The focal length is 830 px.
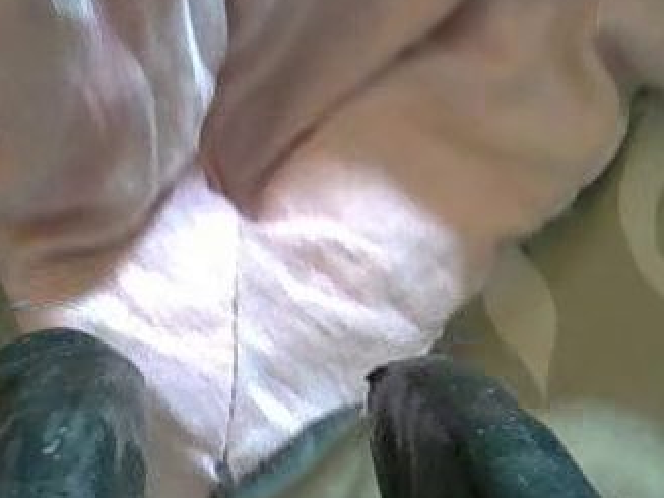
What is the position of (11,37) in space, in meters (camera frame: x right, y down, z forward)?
(-0.038, -0.025, 0.094)

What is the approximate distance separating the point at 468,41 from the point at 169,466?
0.10 metres

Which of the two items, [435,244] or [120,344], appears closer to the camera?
[120,344]

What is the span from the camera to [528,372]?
0.18m

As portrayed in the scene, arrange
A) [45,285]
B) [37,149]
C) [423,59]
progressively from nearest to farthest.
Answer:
[37,149]
[45,285]
[423,59]

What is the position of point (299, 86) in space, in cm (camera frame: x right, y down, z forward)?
(-0.7, -2.9, 15.0)

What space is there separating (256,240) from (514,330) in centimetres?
6.7

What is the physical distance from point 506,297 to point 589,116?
40 mm

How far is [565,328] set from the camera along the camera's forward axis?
0.605 feet

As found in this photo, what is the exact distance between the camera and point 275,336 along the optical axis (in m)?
0.14

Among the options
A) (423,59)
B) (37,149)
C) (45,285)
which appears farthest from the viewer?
(423,59)

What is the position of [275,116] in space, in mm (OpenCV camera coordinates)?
(-11, -24, 152)

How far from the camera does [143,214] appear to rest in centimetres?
13.3

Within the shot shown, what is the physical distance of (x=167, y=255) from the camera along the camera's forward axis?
13.8 cm

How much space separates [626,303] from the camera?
188 mm

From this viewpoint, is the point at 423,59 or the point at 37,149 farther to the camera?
the point at 423,59

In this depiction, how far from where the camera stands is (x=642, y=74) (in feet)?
0.58

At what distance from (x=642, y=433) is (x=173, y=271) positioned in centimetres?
10.8

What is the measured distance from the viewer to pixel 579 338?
0.18m

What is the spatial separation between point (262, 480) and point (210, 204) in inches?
2.05

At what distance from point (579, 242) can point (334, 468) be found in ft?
0.24

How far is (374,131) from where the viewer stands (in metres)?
0.16

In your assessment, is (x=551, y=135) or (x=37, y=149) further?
(x=551, y=135)
